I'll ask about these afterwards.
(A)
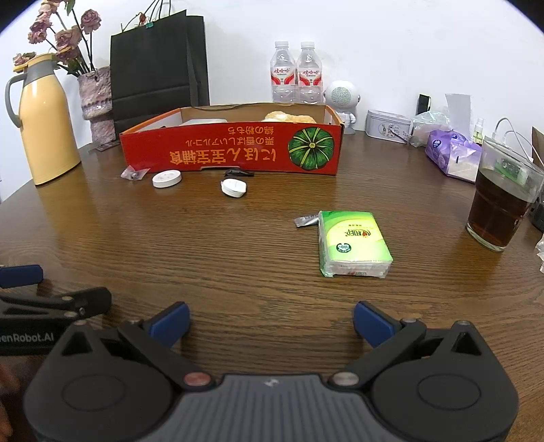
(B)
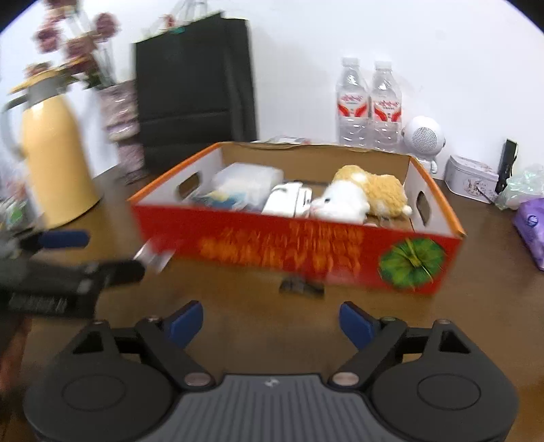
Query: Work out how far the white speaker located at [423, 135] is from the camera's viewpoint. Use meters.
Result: 0.359
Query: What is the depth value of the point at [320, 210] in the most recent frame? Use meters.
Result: 0.271
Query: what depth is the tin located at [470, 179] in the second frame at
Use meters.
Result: 0.358
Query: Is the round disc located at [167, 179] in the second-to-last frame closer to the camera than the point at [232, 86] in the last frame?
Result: yes
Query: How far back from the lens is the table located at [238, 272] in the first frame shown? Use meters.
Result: 0.186
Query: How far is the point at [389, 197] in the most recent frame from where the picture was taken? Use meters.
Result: 0.287
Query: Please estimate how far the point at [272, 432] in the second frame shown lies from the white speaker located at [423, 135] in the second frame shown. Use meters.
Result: 0.473
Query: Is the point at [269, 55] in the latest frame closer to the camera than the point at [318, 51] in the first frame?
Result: yes
